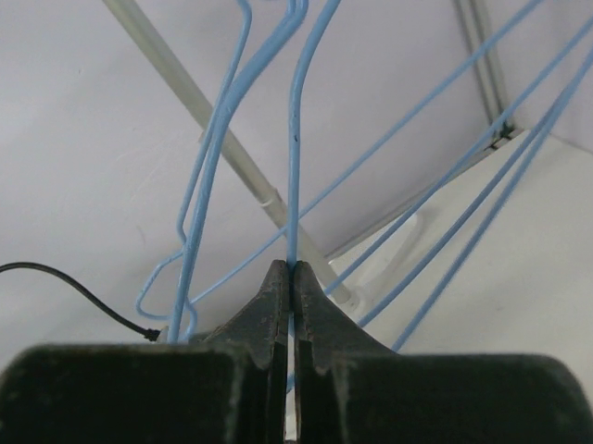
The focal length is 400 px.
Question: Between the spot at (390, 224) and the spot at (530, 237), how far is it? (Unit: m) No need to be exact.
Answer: 0.21m

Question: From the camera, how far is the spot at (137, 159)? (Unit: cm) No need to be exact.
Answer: 59cm

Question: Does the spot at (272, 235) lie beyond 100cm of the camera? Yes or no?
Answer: no

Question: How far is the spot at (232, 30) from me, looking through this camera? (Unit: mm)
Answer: 530mm

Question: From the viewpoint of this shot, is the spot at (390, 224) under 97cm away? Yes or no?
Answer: yes

